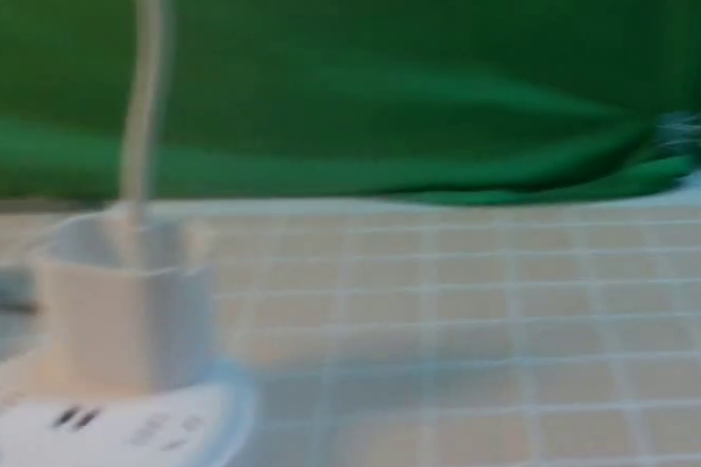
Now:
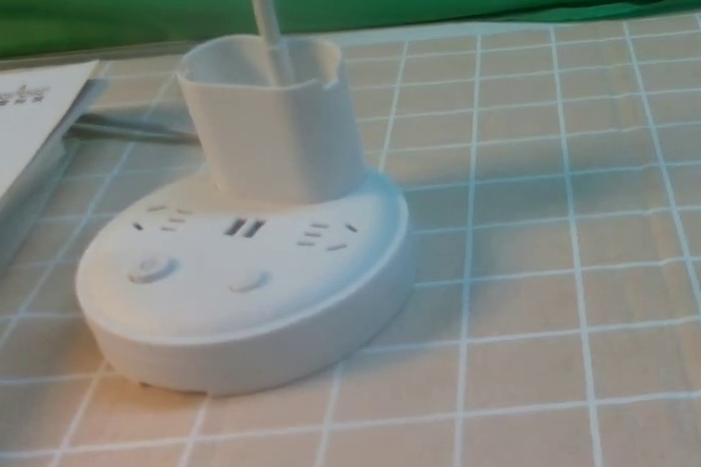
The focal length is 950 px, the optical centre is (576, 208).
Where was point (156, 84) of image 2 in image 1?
[10, 245]
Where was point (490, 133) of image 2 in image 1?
[353, 318]
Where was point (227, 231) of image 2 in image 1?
[57, 421]
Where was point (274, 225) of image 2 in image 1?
[110, 416]
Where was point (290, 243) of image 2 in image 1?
[123, 439]
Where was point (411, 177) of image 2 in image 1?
[267, 361]
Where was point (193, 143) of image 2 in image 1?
[37, 312]
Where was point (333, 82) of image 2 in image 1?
[194, 269]
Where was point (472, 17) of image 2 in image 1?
[349, 194]
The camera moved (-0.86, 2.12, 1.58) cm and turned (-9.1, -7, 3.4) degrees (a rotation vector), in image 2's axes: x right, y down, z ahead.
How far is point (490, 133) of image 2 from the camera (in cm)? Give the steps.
Match in image 1: (353, 318)
Lens distortion: small
With the camera's turn undone = (353, 318) rotated by (9.1, 7, -3.4) degrees = (476, 175)
Parallax in y = 175 - 133 = 42 px
Pixels from centre = 175 - 208 = -33 px
Depth = (focal length · move down - pixels from centre · move ahead) / parallax = (950 · 2.12 - (-33) · 1.58) / 42 = (2014 - (-52.14)) / 42 = 2066.14 / 42 = 49.2 cm
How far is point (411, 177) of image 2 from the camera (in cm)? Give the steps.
Match in image 1: (267, 361)
Lens distortion: small
With the camera's turn undone = (267, 361) rotated by (9.1, 7, -3.4) degrees = (399, 220)
Parallax in y = 220 - 177 = 43 px
Pixels from centre = 220 - 208 = 12 px
Depth = (focal length · move down - pixels from centre · move ahead) / parallax = (950 · 2.12 - 12 · 1.58) / 43 = (2014 - 18.96) / 43 = 1995.04 / 43 = 46.4 cm
